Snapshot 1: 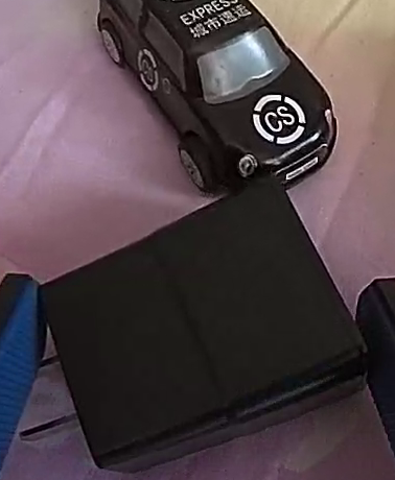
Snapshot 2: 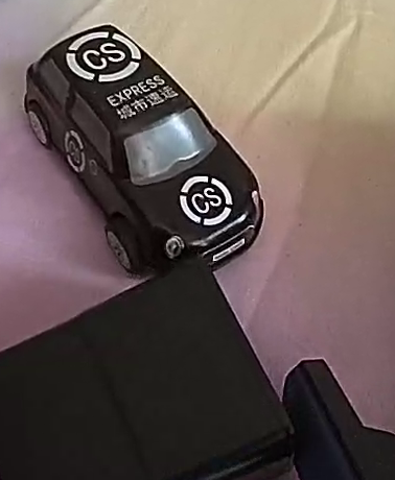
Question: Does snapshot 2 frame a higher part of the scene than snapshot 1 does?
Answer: yes

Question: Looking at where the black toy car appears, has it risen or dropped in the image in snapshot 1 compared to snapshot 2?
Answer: risen

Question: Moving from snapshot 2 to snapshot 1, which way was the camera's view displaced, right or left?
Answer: left

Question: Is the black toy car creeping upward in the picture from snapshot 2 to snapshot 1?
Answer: yes

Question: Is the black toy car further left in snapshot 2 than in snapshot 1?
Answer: yes

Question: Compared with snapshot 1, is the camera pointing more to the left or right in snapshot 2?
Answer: right

